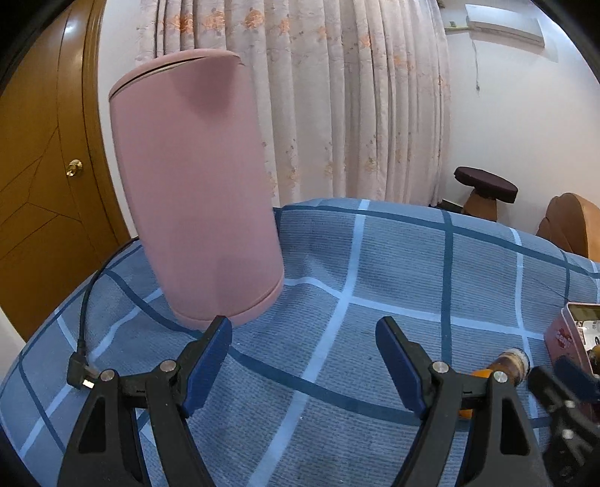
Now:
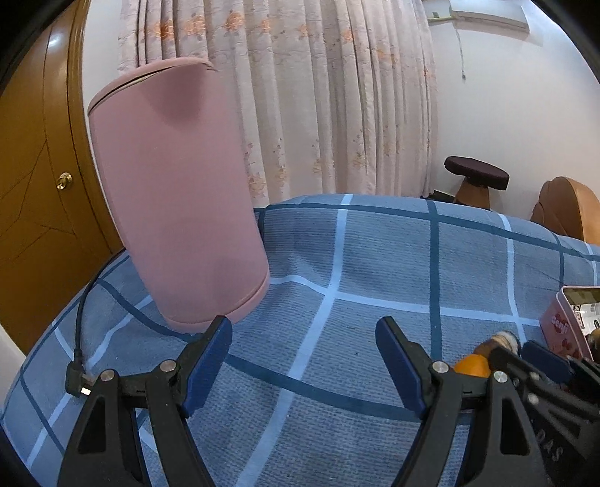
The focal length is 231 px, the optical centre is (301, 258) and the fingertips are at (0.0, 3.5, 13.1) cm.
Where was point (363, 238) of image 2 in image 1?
[379, 244]
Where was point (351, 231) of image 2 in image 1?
[368, 236]
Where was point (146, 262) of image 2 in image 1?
[161, 255]
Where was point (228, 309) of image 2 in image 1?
[241, 309]
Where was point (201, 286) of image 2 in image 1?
[214, 283]
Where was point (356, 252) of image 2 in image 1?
[372, 258]
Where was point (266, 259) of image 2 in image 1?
[281, 260]
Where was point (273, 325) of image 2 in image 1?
[288, 326]
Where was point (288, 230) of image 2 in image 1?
[304, 232]
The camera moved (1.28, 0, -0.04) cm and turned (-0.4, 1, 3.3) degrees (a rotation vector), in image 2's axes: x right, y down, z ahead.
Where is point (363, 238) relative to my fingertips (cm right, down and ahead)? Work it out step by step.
Same point in image 1: (379, 244)
Lens distortion: too large to triangulate
Depth by eye: about 23.9 cm
Right of the camera = (x - centre x) * depth / focal length = (363 - 301) * 23.9 / 231 = 6.4 cm
Down from the camera = (y - centre y) * depth / focal length = (238 - 258) * 23.9 / 231 = -2.1 cm
Offset = (right, down, depth) - fingertips = (6.4, -2.1, 23.9) - (0.0, 3.5, 13.1) = (6.4, -5.6, 10.8) cm
Between the fingers? no
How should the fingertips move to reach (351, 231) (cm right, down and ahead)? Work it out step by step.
Same point in image 1: (368, 236)
Lens distortion: too large to triangulate
Depth by eye: about 24.3 cm
Right of the camera: about 5.4 cm
Down from the camera: about -2.9 cm
Offset = (right, down, depth) - fingertips = (5.4, -2.9, 24.3) - (0.0, 3.5, 13.1) = (5.4, -6.4, 11.2) cm
Between the fingers? no
